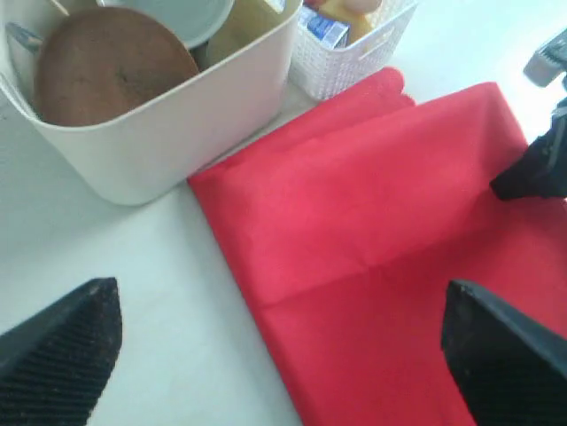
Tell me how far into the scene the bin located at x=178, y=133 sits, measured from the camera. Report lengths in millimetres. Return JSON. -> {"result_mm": 355}
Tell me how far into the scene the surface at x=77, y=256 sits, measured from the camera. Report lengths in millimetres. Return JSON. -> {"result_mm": 400}
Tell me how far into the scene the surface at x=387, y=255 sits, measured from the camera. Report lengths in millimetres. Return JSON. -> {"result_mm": 411}
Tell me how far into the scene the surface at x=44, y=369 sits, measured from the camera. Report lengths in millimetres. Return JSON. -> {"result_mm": 84}
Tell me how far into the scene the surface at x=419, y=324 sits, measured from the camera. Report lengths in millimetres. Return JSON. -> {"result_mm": 383}
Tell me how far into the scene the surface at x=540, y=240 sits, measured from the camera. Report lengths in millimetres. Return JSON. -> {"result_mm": 419}
